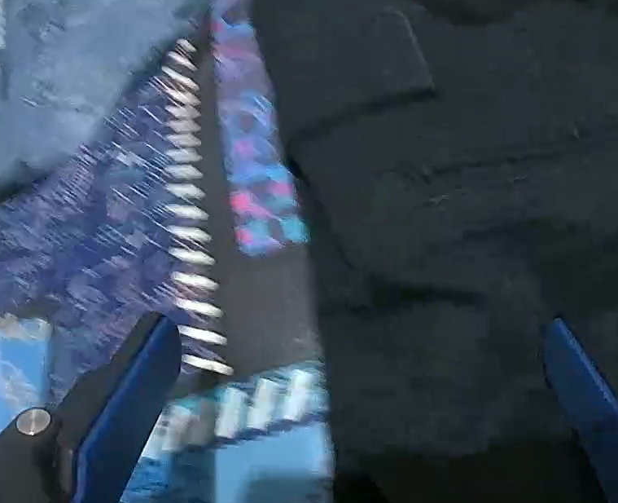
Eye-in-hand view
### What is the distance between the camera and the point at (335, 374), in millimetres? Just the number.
137

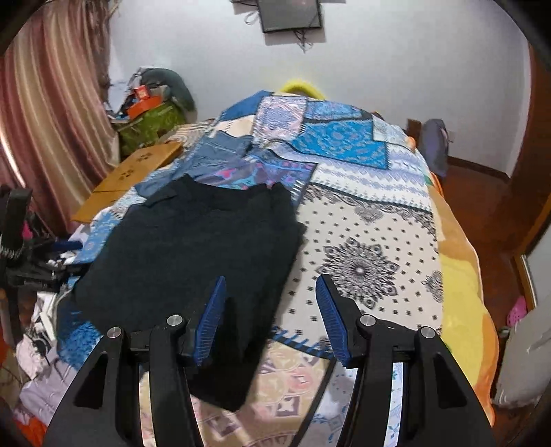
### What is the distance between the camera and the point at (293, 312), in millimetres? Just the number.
195

